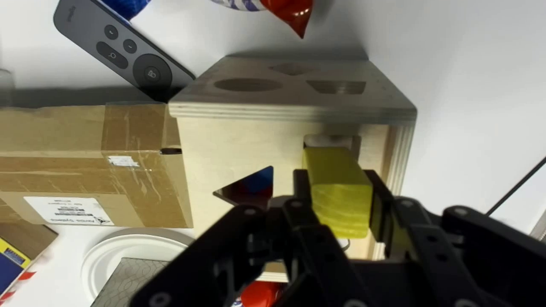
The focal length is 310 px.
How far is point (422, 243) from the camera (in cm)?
9.5
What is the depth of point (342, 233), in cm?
14.9
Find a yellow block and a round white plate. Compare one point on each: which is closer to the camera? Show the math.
Yellow block: pixel (342, 190), depth ≈ 14.3 cm
Round white plate: pixel (143, 243), depth ≈ 40.7 cm
Depths: 14.3 < 40.7
Closer: yellow block
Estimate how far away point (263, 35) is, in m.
0.290
